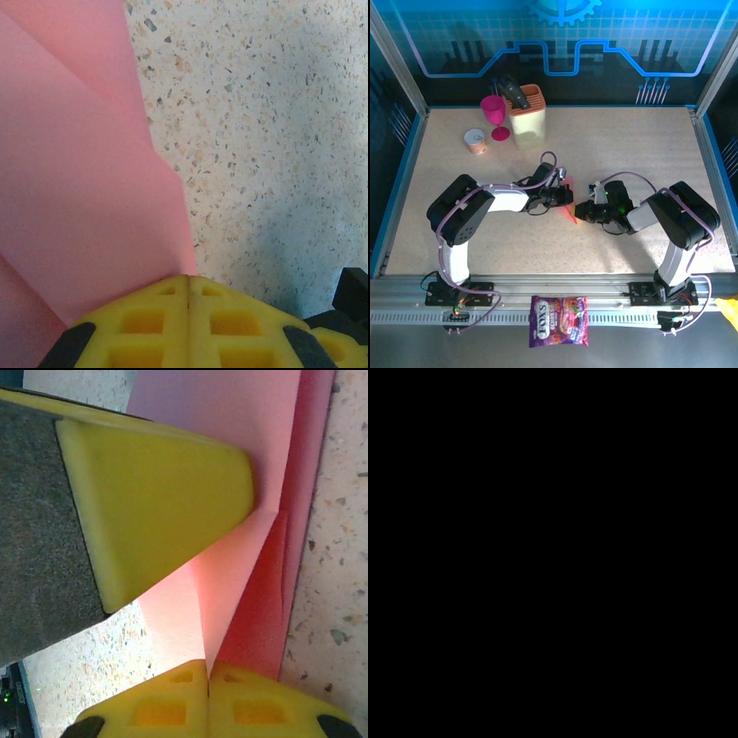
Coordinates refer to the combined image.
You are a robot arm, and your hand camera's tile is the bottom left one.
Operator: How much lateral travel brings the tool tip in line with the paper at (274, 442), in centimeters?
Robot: 1.5cm to the right
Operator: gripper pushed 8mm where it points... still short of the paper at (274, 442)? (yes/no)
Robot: Yes
